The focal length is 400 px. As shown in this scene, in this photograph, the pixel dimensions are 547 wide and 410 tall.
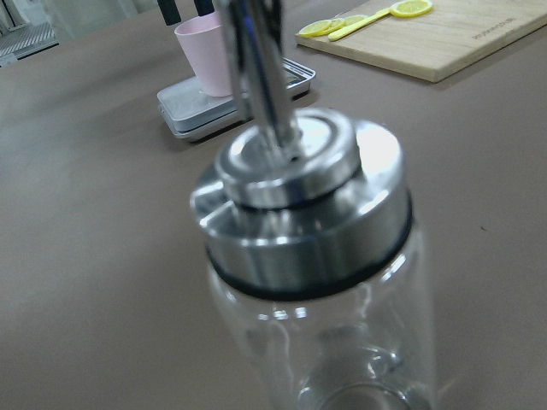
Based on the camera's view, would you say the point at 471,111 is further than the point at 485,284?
Yes

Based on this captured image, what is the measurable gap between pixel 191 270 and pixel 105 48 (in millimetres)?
1060

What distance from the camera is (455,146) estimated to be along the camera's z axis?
35.5 centimetres

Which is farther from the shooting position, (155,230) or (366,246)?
(155,230)

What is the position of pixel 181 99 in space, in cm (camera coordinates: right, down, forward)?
(-12.4, -13.9, 52.7)

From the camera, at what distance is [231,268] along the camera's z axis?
0.688ft

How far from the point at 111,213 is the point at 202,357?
0.754 ft

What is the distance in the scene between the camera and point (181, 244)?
1.154 feet

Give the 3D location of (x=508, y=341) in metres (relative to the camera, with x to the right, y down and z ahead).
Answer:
(0.126, 0.074, 0.212)

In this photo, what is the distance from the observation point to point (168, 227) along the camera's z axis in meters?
0.38

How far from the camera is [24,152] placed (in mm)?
651

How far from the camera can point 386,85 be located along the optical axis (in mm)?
484

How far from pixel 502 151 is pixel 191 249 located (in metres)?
0.28

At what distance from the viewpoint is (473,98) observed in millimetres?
408

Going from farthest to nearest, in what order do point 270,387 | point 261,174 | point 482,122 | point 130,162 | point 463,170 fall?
point 130,162 > point 482,122 > point 463,170 > point 270,387 > point 261,174

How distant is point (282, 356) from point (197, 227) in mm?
162

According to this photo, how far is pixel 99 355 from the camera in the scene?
0.28m

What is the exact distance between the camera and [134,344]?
279mm

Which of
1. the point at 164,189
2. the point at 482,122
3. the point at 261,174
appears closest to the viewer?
the point at 261,174

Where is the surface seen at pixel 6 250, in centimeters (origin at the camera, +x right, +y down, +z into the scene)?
(-28.9, 5.1, 42.5)

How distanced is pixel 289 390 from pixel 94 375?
0.14 meters

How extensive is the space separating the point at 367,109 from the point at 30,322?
390 mm

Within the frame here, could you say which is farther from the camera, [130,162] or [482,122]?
[130,162]
